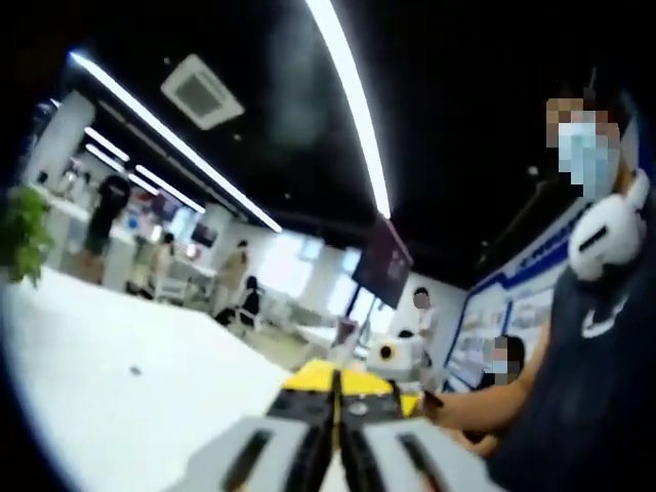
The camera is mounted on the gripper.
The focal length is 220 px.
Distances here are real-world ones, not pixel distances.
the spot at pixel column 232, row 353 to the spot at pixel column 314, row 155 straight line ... 2.67 m
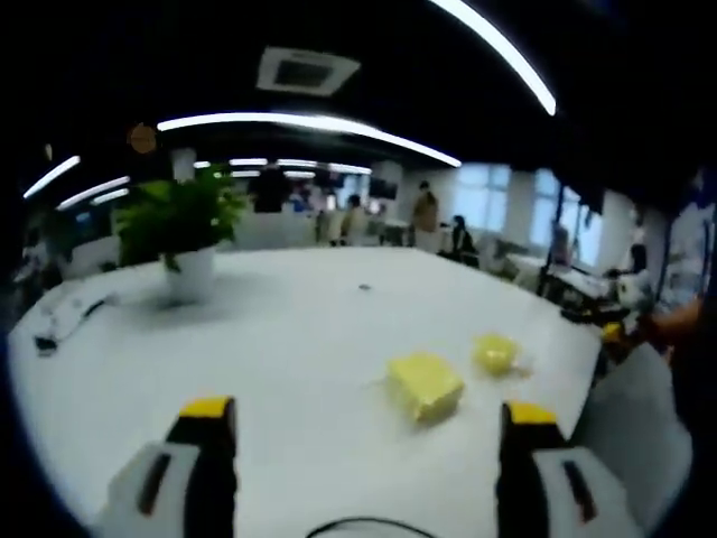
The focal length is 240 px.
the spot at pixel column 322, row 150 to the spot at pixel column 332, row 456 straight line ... 6.16 m
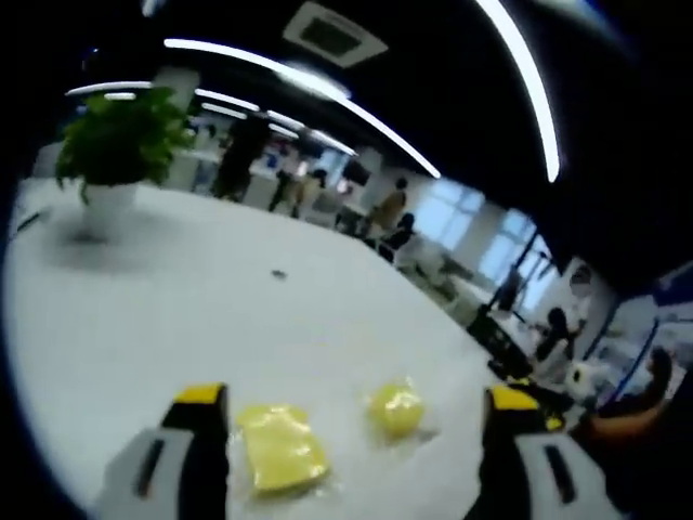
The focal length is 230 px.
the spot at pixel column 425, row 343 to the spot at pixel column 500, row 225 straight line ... 4.33 m
